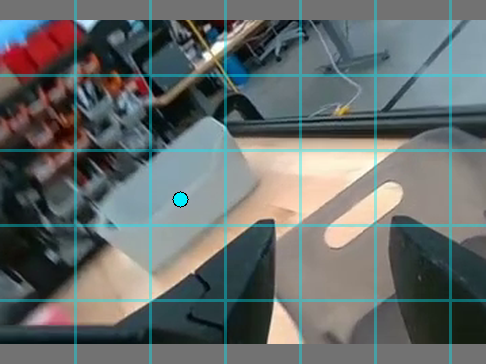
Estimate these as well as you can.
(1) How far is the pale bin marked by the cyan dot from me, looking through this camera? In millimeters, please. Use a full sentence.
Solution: The pale bin marked by the cyan dot appears at a camera distance of 509 millimeters.
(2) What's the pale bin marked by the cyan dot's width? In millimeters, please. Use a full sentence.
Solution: The pale bin marked by the cyan dot is approximately 184 millimeters in width.
